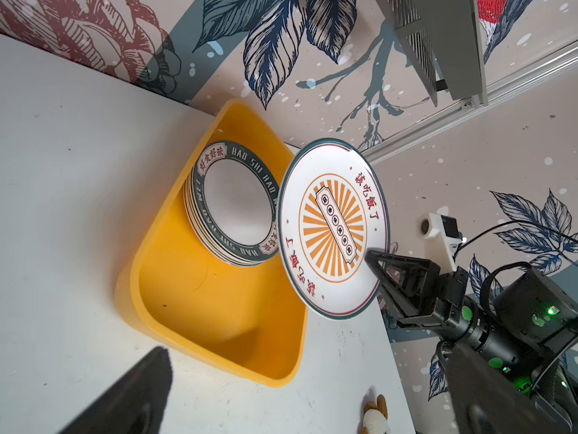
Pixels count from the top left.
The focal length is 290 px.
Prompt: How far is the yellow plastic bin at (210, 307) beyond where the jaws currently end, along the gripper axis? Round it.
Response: about 9 inches

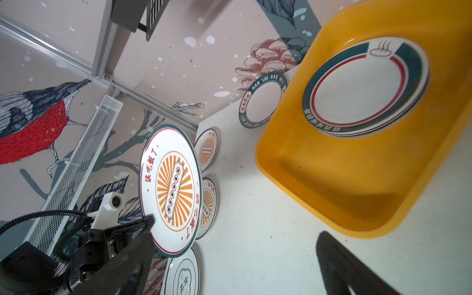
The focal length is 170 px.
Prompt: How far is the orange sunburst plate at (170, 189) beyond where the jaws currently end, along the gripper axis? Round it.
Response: about 5 inches

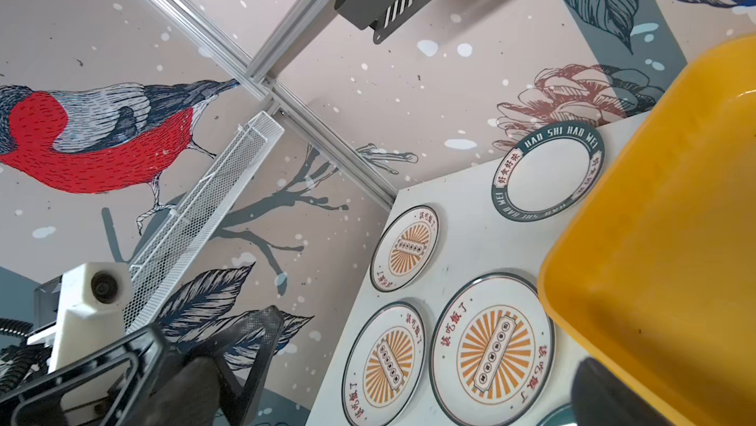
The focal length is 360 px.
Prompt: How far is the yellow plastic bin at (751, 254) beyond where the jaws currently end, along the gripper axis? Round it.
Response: about 7 inches

